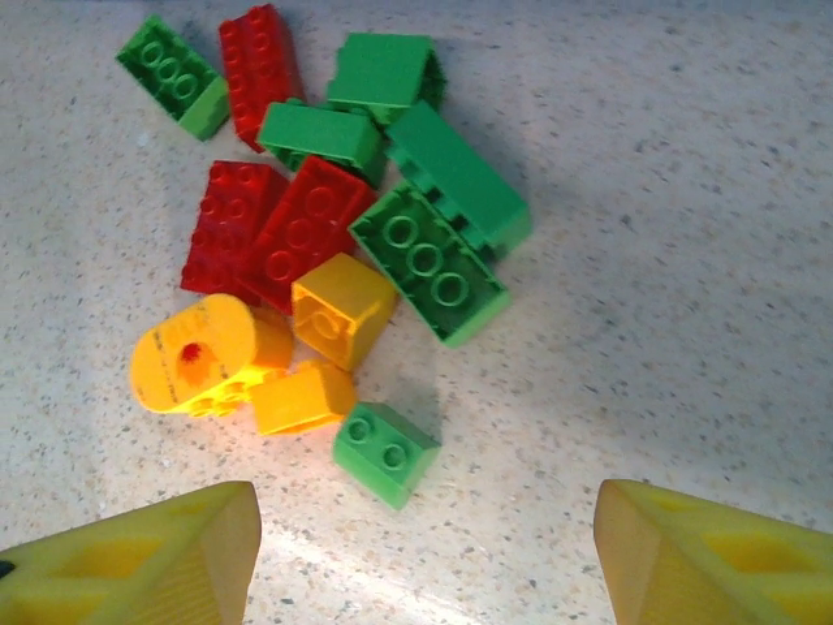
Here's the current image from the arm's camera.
**Question:** Do you know how far the fingertips are from the green brick at 435,270? Measure in mm.
**Answer:** It's 118 mm.

**Question:** Distance from the end of the fingers to the red lego at 255,39, please. Measure in mm.
**Answer:** 237 mm.

**Question:** In end-effector terms, how much left/right and up/down until the tool tip points at the green lego at 175,74? Measure in mm.
**Answer:** I'd say 123 mm to the left and 69 mm up.

